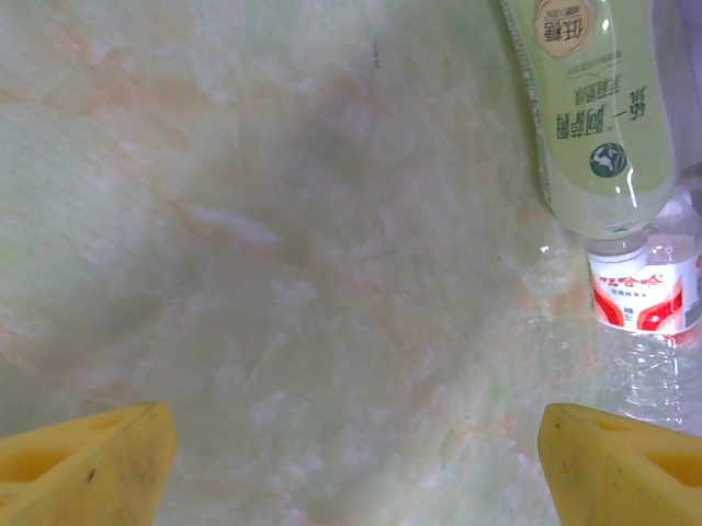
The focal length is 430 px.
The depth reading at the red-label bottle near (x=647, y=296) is 26.9 cm.
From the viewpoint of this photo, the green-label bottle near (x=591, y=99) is 19.1 cm away.
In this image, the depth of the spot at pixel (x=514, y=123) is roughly 23.2 cm.
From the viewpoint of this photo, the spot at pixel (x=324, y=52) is 14.9 cm away.
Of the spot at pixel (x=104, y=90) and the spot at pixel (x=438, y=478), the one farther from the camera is the spot at pixel (x=438, y=478).
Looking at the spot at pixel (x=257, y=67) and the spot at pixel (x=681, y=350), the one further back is the spot at pixel (x=681, y=350).
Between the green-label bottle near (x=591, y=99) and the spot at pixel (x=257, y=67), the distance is 14.9 cm.
